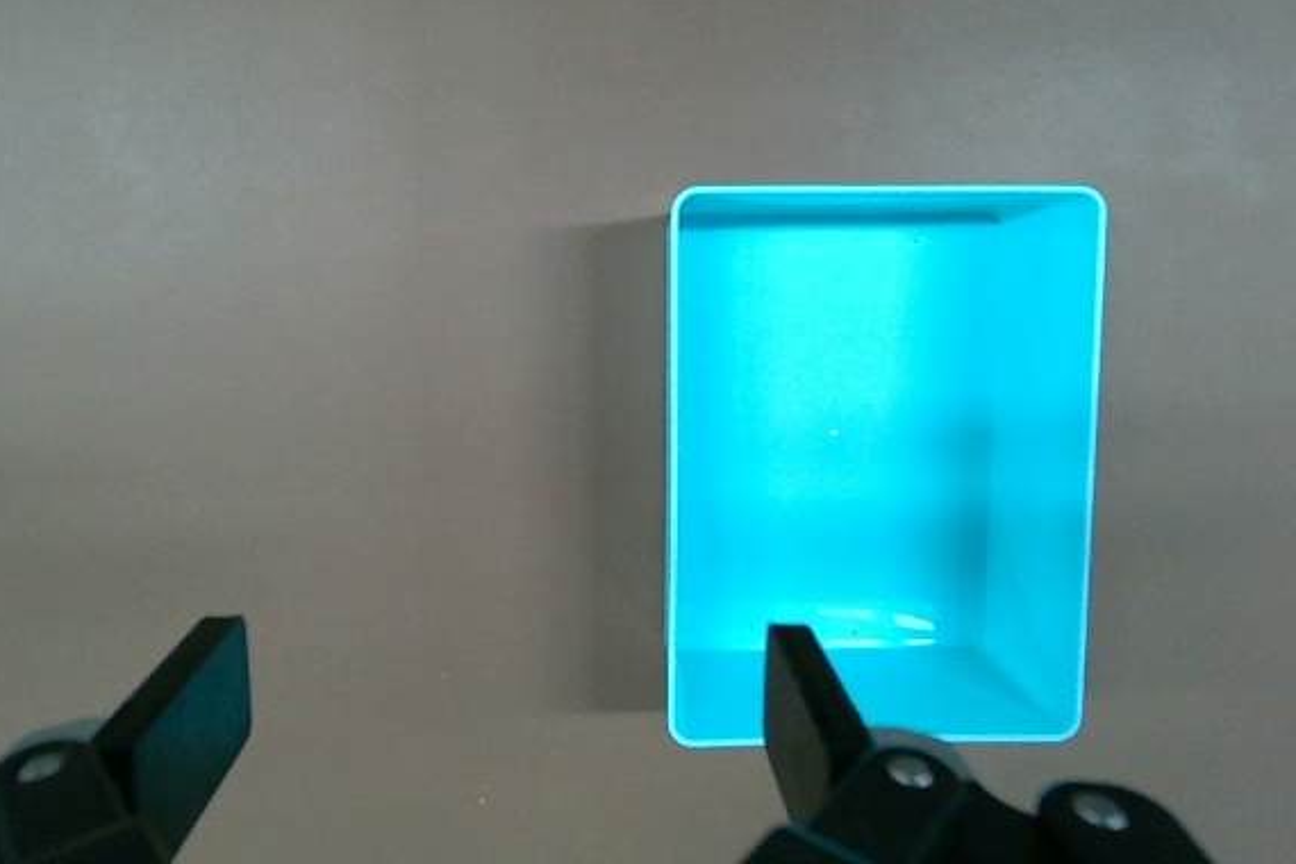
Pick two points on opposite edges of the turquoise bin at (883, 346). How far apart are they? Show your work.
Physical size ~ 25.6 cm
Opposite edges: (670, 464), (1093, 467)
Size in pixels = sqrt((1093 - 670)**2 + (467 - 464)**2) = 423 px
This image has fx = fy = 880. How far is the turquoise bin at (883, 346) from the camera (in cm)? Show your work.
Distance from the camera = focal length * physical size / size in pixels = 880 * 25.6 / 423 = 53.3 cm
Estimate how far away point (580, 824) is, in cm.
61.4
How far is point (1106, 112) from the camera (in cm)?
58.1
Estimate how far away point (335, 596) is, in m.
0.600
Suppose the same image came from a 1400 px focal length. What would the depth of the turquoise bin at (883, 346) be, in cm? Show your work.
Distance from the camera = focal length * physical size / size in pixels = 1400 * 25.6 / 423 = 84.7 cm
